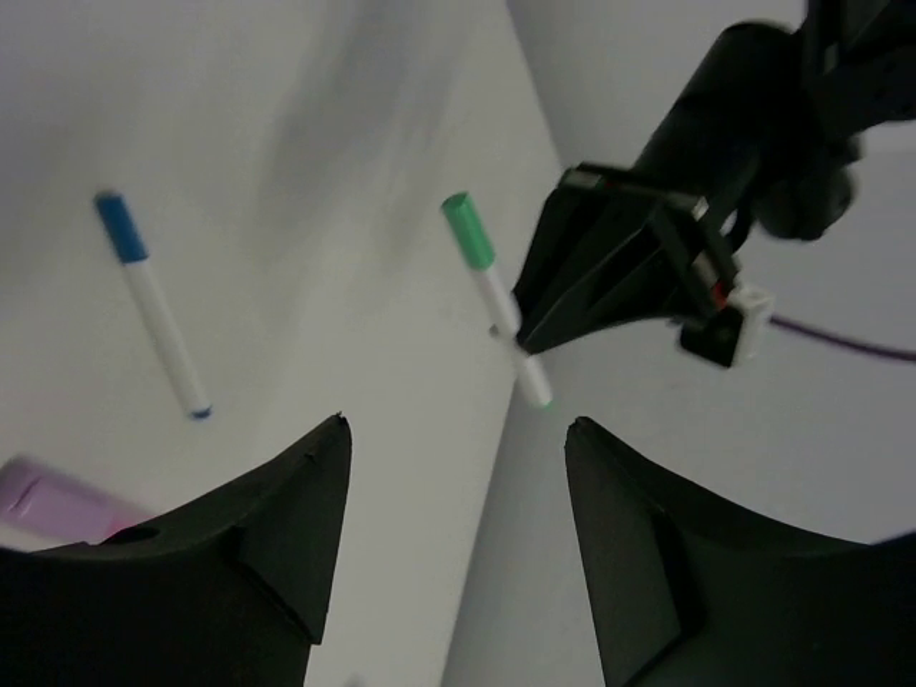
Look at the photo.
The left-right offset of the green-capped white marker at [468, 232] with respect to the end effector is 0.4 centimetres to the right.
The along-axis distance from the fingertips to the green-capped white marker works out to 9.6 centimetres.
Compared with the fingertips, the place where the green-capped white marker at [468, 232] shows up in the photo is higher.
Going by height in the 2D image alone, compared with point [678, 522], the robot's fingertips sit higher.
